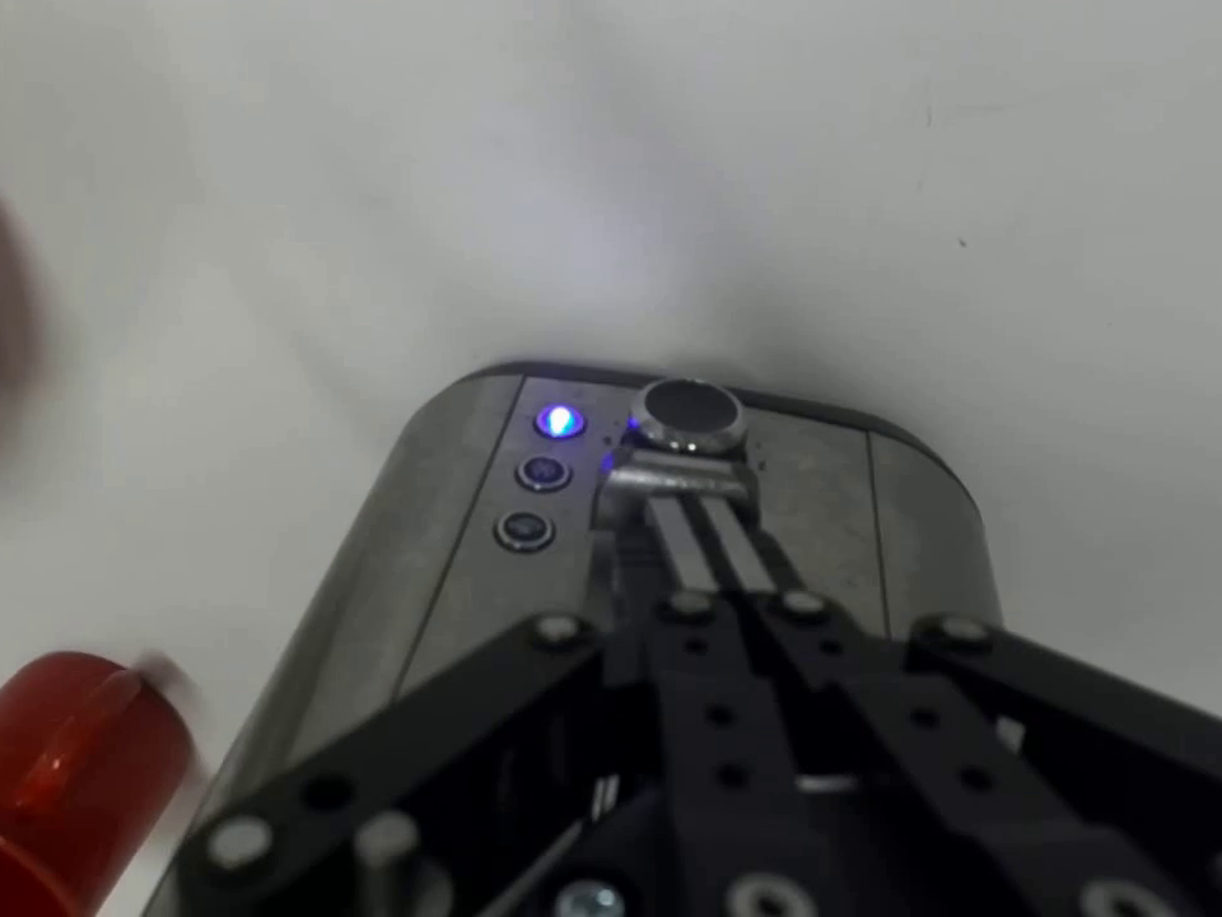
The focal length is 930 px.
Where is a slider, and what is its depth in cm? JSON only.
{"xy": [676, 478], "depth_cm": 17.4}
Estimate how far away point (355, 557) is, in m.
0.19
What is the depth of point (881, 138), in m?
0.20
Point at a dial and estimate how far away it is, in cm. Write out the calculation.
Pixel: (688, 410)
Edges: (632, 413), (742, 420)
Size in pixels = √((742 - 632)² + (420 - 413)²) = 110 px
True size ≈ 2.2 cm
Distance = focal length × true size / size in pixels = 930 × 2.2 / 110 = 18.6 cm
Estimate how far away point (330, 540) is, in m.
0.31
